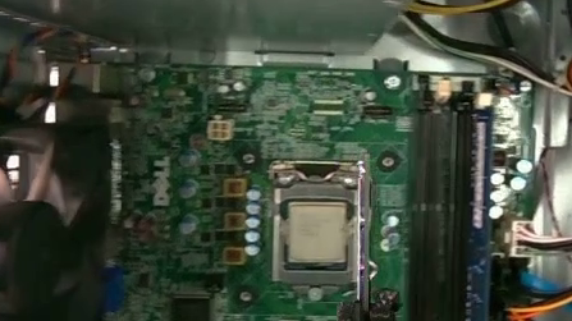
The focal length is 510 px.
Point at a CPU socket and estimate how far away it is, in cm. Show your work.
Position in the image: (317, 200)
Edges: (317, 161), (317, 284)
Apparent size = 284 - 161 = 123 px
Actual size ≈ 6.6 cm
Distance from the camera = focal length · actual size / apparent size = 510 · 6.6 / 123 = 27.4 cm
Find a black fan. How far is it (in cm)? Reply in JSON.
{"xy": [31, 233], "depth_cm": 16.8}
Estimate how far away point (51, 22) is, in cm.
19.3
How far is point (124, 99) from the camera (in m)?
0.269
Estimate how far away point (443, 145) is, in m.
0.273
